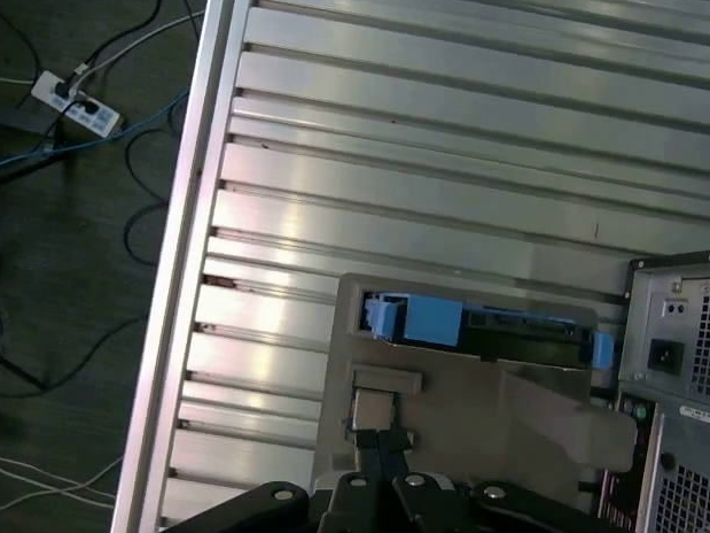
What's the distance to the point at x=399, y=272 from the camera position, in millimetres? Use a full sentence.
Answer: The point at x=399, y=272 lies at roughly 381 millimetres from the camera.
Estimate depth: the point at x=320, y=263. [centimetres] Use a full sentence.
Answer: Relative to the camera, the point at x=320, y=263 sits at a depth of 37.9 centimetres.
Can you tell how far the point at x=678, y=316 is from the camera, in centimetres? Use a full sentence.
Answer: Seen from the camera, the point at x=678, y=316 lies at a depth of 34.1 centimetres.
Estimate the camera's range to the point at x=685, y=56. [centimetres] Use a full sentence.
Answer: The point at x=685, y=56 appears at a camera distance of 40.2 centimetres.
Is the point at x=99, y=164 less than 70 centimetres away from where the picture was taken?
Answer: no
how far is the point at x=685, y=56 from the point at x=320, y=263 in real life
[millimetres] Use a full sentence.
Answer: Measured point to point, the point at x=320, y=263 and the point at x=685, y=56 are 367 millimetres apart.
